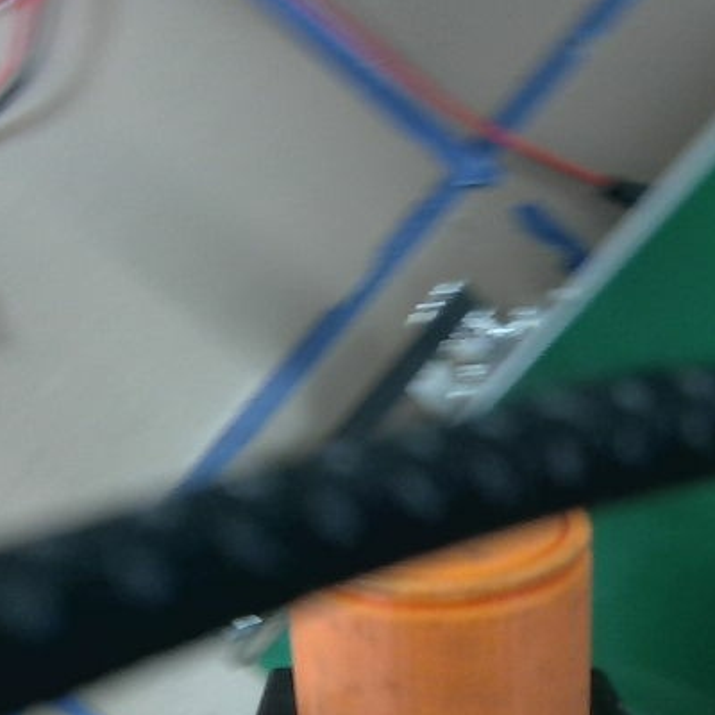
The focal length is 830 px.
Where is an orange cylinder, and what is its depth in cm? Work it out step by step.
Position in the image: (442, 669)
Edge pixels: (295, 678), (588, 678)
Apparent span = 588 - 295 = 293 px
Actual span ≈ 4.2 cm
Depth = focal length × actual span / apparent span = 830 × 4.2 / 293 = 11.9 cm
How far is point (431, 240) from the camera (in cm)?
28.3
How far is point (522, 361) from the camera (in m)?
0.216
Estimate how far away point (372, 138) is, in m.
0.280
